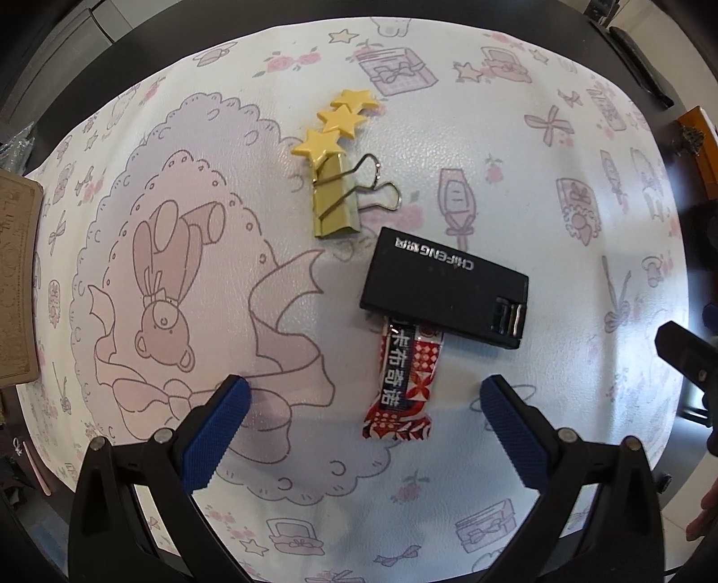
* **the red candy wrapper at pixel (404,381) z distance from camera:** 4.0 inches
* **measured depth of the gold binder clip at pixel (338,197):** 4.0 inches
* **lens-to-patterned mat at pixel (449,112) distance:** 4.5 inches
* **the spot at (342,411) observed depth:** 4.4 inches
